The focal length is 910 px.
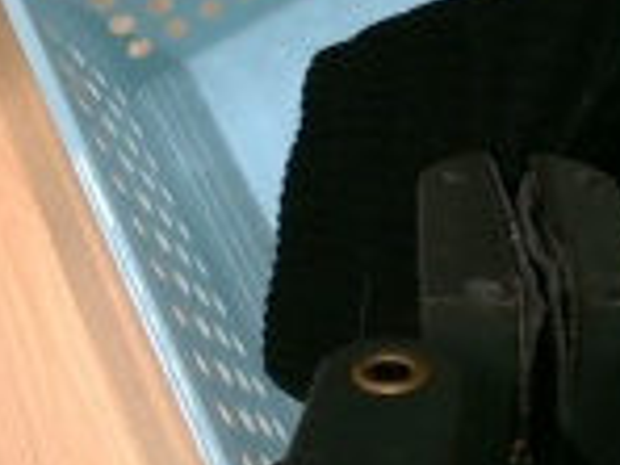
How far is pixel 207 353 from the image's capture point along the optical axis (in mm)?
257

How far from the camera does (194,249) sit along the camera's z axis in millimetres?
313

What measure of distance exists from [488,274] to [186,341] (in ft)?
0.565

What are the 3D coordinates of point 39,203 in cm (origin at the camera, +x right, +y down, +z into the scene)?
(-9.9, -1.2, 35.5)

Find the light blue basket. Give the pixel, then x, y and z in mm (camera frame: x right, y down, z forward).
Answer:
[131,48], at (-63, -67, 338)

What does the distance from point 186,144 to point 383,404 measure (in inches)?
11.30

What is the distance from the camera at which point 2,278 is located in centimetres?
34.9

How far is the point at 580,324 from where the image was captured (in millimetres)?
75

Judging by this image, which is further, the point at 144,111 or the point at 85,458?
the point at 144,111

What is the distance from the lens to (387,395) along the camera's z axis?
0.228ft

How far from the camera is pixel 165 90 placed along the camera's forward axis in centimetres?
35.6

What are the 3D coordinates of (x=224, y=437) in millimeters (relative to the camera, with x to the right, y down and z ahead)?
(-20, 50, 230)

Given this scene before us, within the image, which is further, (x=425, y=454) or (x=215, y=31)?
(x=215, y=31)

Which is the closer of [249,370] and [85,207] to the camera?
[249,370]

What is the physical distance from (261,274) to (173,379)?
97mm

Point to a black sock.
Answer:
(496, 102)

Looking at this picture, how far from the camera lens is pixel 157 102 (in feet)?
1.165

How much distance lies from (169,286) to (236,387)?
0.034 metres

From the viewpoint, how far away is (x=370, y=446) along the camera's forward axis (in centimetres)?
6.4
